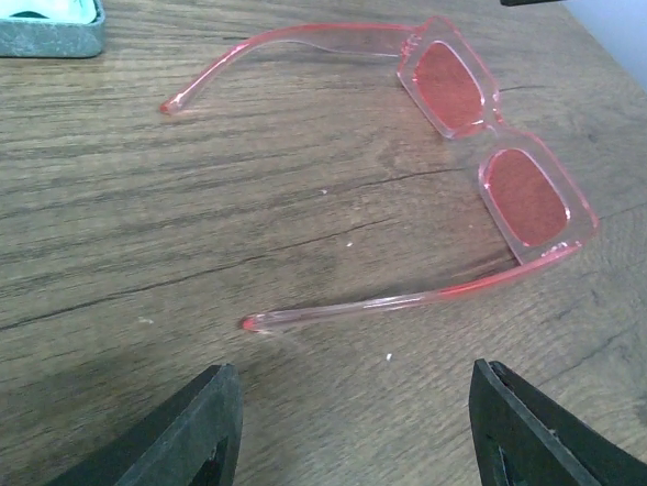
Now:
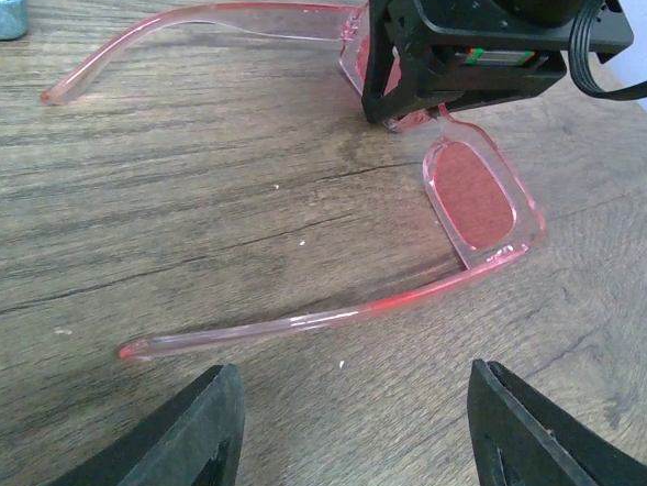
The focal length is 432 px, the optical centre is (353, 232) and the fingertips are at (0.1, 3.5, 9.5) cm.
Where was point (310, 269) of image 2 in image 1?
[357, 269]
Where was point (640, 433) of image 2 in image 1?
out of view
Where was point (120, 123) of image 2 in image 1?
[184, 133]
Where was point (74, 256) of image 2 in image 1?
[150, 254]
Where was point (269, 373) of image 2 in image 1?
[325, 363]
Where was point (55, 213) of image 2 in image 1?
[133, 215]
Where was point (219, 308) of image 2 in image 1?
[278, 303]
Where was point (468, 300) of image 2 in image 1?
[503, 300]
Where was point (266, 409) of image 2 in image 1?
[323, 396]
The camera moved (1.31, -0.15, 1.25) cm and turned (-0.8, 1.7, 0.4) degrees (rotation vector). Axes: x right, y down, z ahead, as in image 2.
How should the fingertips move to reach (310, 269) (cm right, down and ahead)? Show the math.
Same point in image 1: (357, 269)
Lens distortion: small
Without the rotation = (357, 269) rotated by (0.8, -1.7, -0.4) degrees = (344, 263)
Shift in x = 344 - 310 = 34 px
Pixels from centre = 344 - 353 = -9 px
Depth = (focal length * move right - pixels from centre * move ahead) / shift = (432 * 1.31 - (-9) * 1.25) / 34 = (565.92 - (-11.25)) / 34 = 577.17 / 34 = 17.0 cm
Right of the camera = (x - centre x) * depth / focal length = (310 - 353) * 17.0 / 432 = -1.7 cm
Down from the camera = (y - centre y) * depth / focal length = (269 - 232) * 17.0 / 432 = 1.5 cm
Offset = (right, down, depth) - fingertips = (-1.7, 1.5, 17.0) - (0.1, 3.5, 9.5) = (-1.8, -2.0, 7.5) cm
Would closing now pinch that exact spot? no
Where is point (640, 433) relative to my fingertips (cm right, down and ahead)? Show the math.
Same point in image 1: out of view, so can't triangulate
Estimated depth ~ 19.7 cm
Right of the camera ~ 13.3 cm
Down from the camera ~ 9.3 cm
Offset = (right, down, depth) - fingertips = (13.3, 9.3, 19.7) - (0.1, 3.5, 9.5) = (13.2, 5.8, 10.2) cm
Would closing now pinch that exact spot? no
